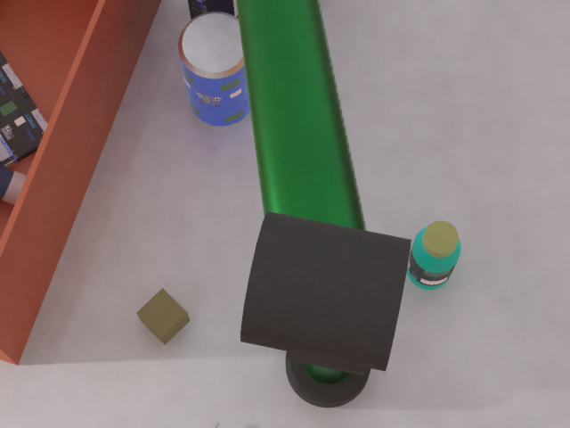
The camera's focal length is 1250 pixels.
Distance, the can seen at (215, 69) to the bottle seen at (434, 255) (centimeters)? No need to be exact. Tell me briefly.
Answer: I'd say 25 centimetres.
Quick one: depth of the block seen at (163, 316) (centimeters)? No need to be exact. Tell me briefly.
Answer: I'd say 113 centimetres.
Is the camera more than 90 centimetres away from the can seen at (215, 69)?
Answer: yep
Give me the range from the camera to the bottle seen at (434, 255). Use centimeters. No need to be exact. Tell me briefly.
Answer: Its depth is about 109 centimetres.
